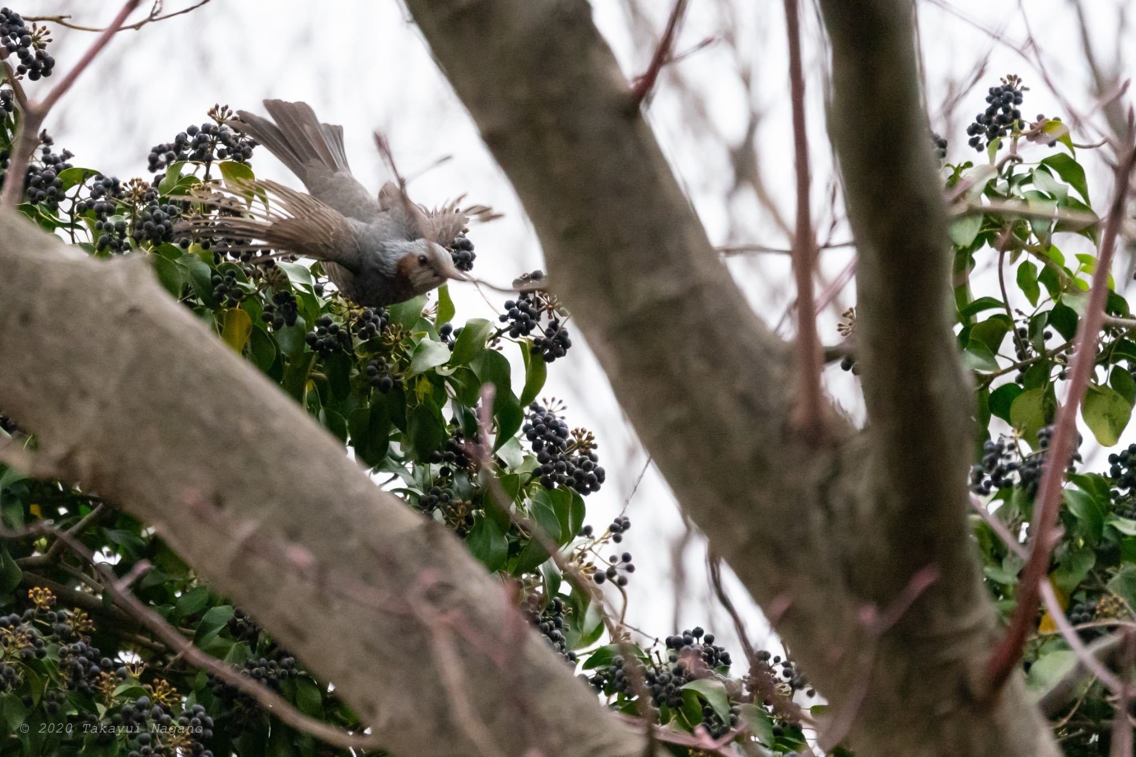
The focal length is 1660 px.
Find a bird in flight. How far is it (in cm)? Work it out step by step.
Location: (335, 213)
Edge pixels: (206, 186), (467, 277)
Size in the image = √((467 − 206)² + (277 − 186)²) = 276 px
Physical size ≈ 21.8 cm
Depth = focal length × physical size / size in the image = 1660 × 21.8 / 276 = 131.1 cm
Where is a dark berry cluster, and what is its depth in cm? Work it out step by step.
Location: (1013, 465)
Edge pixels: (970, 478), (1079, 444)
Size in the image = √((1079 − 970)² + (478 − 444)²) = 114 px
Physical size ≈ 8.3 cm
Depth = focal length × physical size / size in the image = 1660 × 8.3 / 114 = 120.9 cm
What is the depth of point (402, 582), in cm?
78.8
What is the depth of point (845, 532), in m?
0.77
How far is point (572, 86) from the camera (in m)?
0.78
